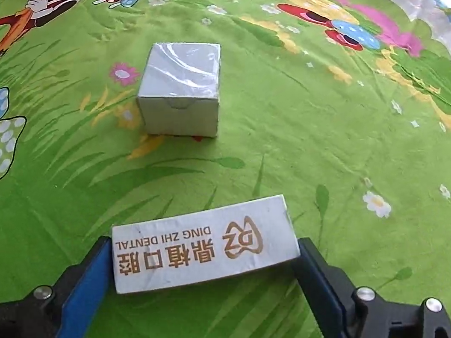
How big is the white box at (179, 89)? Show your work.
Actual size ≈ 3.8 cm
Edge pixels: (139, 88), (218, 90)
Size in pixels = √((218 − 139)² + (90 − 88)²) = 79 px
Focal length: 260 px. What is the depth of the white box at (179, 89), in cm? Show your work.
Depth = focal length × actual size ÷ size in pixels = 260 × 3.8 ÷ 79 = 12.5 cm
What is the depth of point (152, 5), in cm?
22.1
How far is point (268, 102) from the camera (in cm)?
16.1
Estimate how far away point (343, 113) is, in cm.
15.9
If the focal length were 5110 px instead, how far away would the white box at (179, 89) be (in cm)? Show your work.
Depth = focal length × actual size ÷ size in pixels = 5110 × 3.8 ÷ 79 = 245.8 cm
